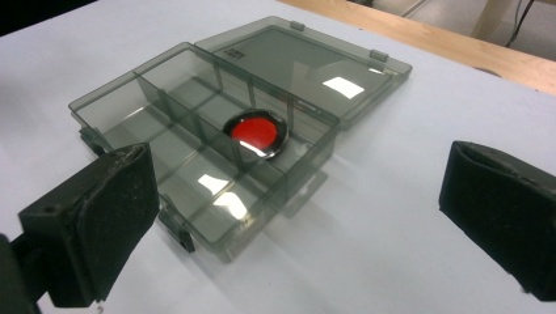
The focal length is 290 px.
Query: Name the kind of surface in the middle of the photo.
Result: A plain white tabletop.
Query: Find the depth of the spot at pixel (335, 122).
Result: Approx. 0.221 m.
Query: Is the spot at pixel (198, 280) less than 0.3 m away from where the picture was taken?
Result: Yes.
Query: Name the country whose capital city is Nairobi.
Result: Nairobi is the capital of Kenya.
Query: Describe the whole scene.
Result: A clear grey plastic box with compartments sits on a white surface, with a round black-rimmed red object inside it. Two dark gripper fingers reach in from the left and right edges. A strip of light wood and part of the floor show in the background.
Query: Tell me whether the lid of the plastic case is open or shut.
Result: The lid is open and lies back flat behind the case.
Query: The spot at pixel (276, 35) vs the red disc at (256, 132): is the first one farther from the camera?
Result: Yes.
